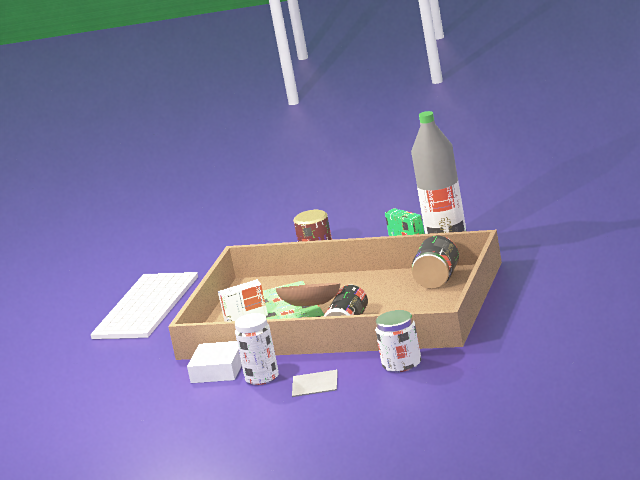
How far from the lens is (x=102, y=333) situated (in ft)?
16.005

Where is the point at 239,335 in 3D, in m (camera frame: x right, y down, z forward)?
(-0.156, 0.184, 4.506)

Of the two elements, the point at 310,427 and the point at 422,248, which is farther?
the point at 422,248

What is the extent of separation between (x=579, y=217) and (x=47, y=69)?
7.421 feet

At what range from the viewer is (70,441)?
445.5 centimetres

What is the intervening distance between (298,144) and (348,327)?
1.288 meters

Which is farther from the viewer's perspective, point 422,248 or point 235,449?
point 422,248

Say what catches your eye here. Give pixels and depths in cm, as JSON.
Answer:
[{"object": "tile", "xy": [314, 383], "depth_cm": 449.5}, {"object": "jar", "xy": [256, 349], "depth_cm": 450.5}]

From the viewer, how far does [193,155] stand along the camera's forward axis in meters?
5.865

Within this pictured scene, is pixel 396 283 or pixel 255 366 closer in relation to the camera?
pixel 255 366

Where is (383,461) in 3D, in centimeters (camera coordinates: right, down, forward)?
(11.3, 39.4, 415.2)

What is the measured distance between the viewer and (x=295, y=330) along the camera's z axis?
462.0 centimetres

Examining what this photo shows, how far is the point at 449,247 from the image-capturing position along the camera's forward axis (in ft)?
15.831

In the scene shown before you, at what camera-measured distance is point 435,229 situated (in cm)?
494.8

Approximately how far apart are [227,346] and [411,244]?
507 mm

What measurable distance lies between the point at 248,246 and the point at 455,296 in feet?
1.682

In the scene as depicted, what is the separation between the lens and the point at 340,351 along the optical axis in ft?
15.134

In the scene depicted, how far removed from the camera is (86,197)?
571.5cm
